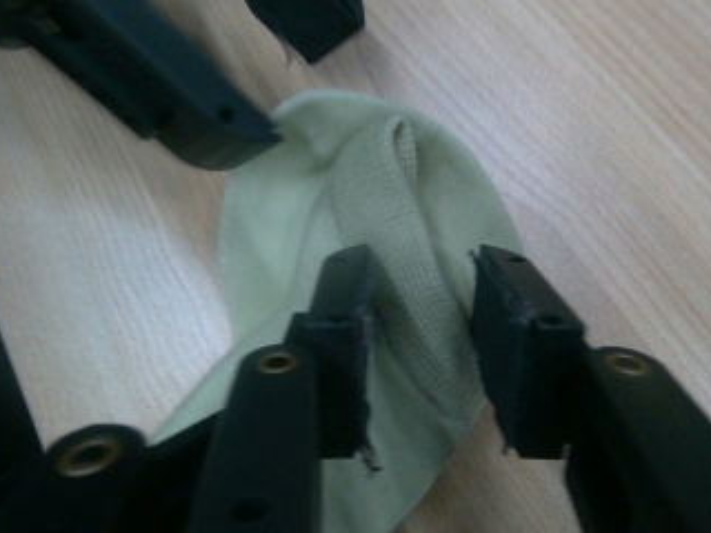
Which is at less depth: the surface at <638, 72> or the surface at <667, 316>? the surface at <667, 316>
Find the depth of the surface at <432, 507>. 0.10 m
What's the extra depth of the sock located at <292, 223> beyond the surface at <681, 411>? 0.07 m
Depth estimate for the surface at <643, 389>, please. 0.06 m
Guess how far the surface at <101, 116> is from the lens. 0.14 m
